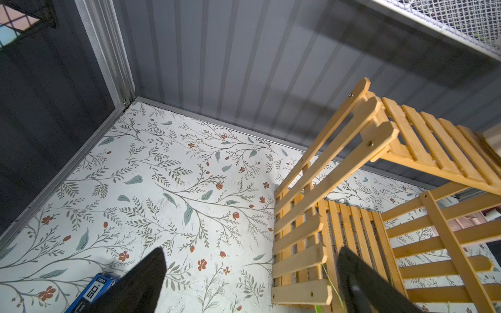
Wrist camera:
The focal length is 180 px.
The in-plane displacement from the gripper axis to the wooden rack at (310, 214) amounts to 0.091 m right and 0.105 m down.
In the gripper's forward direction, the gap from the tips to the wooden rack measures 0.136 m.
